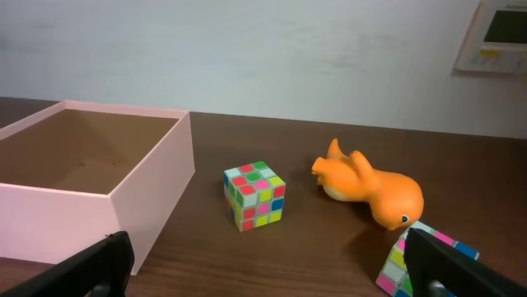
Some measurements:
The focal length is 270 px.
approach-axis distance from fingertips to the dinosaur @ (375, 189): 8.0 in.
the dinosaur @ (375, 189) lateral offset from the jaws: Right 5.4 in.
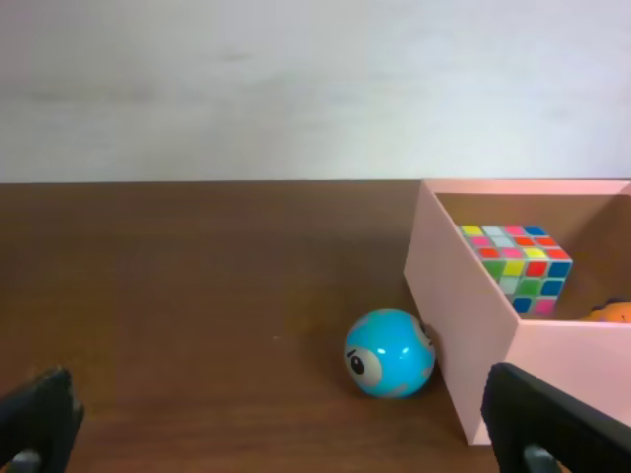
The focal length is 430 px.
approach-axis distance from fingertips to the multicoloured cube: 9.1 in.
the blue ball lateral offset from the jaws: Right 2.6 in.
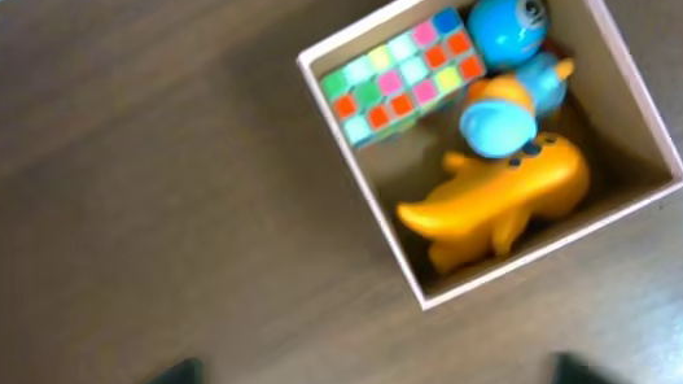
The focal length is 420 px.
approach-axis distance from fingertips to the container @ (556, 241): 6.6 in.
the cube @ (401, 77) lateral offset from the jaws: Right 0.6 in.
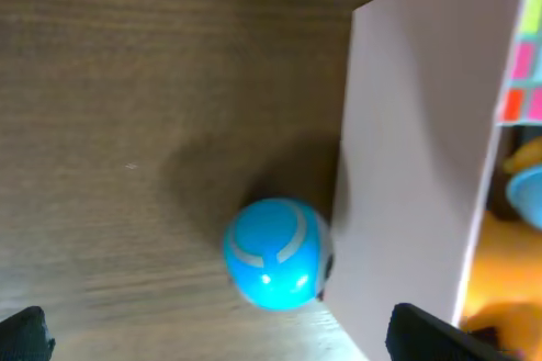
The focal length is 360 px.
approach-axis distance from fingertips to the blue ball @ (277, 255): 2.7 in.
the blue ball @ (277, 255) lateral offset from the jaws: Right 1.1 in.
